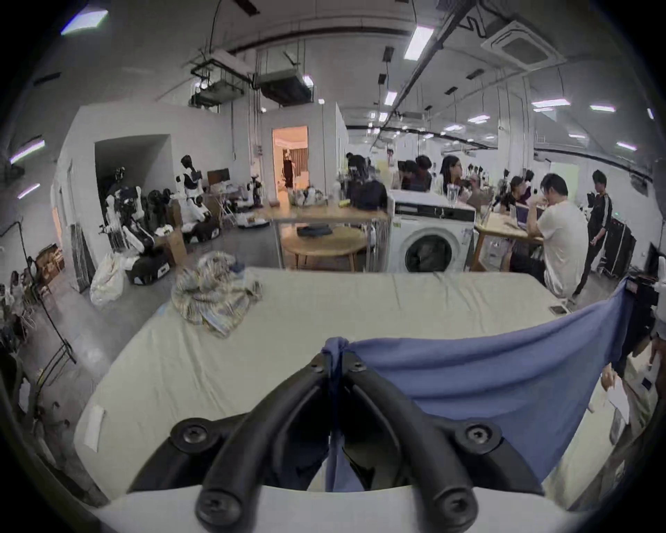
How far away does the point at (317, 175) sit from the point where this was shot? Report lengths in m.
approximately 5.53 metres
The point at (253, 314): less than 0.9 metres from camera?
yes
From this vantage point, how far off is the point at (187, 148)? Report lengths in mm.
approximately 3245 millimetres
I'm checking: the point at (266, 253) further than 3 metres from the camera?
no
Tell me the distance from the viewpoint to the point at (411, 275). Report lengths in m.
approximately 0.89 metres
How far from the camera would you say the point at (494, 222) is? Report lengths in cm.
approximately 118 centimetres
